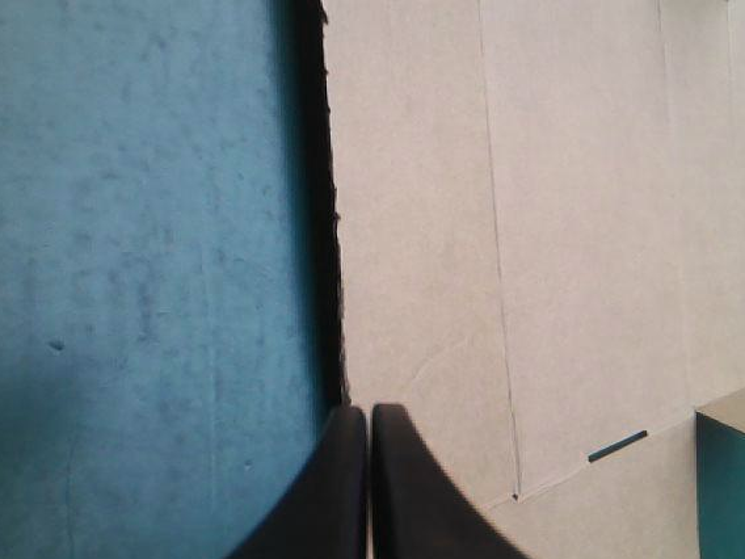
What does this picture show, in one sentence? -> It is a close view of a blue panel beside a plain tan cardboard-like sheet, with dark gripper fingers at the bottom edge.
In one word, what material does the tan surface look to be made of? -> Cardboard
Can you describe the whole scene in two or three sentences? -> A worn blue surface fills the left side, with a dark, rough edge separating it from a tan, creased sheet on the right. The tan sheet has a small dark slot near the lower right, close to a teal piece at the edge of the view. Dark, pointed gripper fingers reach in from the bottom.
how much left or right till im lined up with the box at (580, 236) -> 109 mm right.
